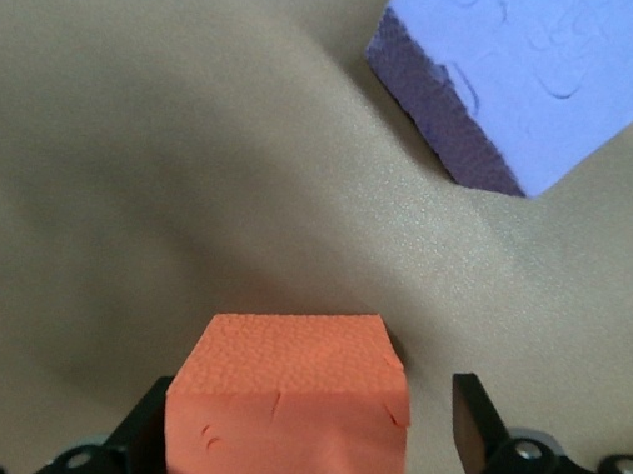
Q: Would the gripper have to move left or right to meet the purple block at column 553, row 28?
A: Right.
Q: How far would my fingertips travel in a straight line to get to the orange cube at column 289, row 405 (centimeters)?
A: 5.4 cm.
